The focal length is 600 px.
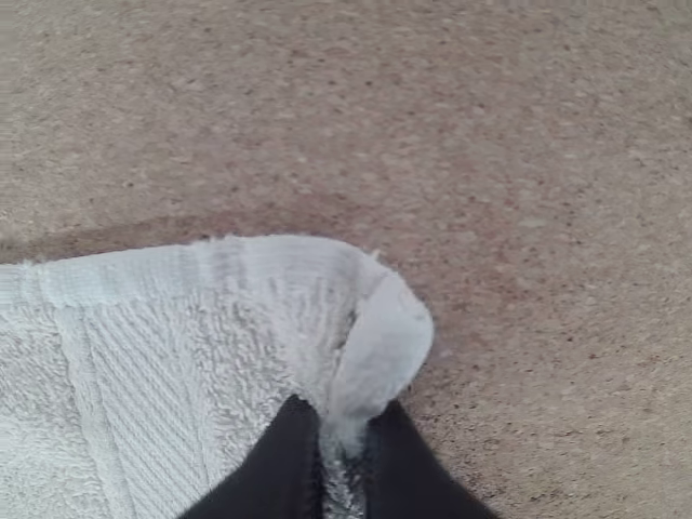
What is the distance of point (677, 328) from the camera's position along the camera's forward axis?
10.0 cm

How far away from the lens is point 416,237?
0.098 metres

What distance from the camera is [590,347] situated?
101 mm

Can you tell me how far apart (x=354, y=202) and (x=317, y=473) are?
0.045m

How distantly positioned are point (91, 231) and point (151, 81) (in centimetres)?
2.9

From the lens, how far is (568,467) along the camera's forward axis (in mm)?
106

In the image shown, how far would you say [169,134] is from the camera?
0.096 meters

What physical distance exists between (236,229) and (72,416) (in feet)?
0.172

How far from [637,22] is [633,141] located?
0.94 inches

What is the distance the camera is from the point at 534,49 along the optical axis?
9.2 cm

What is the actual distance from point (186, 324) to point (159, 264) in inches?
0.45

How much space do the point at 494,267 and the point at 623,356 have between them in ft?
0.105

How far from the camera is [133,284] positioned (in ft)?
0.323

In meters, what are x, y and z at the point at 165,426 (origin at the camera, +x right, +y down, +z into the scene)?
(-0.035, 0.029, 0.104)

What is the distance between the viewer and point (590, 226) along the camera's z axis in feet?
0.318

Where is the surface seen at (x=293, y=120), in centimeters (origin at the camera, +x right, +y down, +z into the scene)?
(-1.0, -2.5, 9.5)

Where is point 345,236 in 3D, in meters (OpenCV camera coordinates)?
(-0.001, -0.006, 0.098)

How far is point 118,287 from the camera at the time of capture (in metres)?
0.099
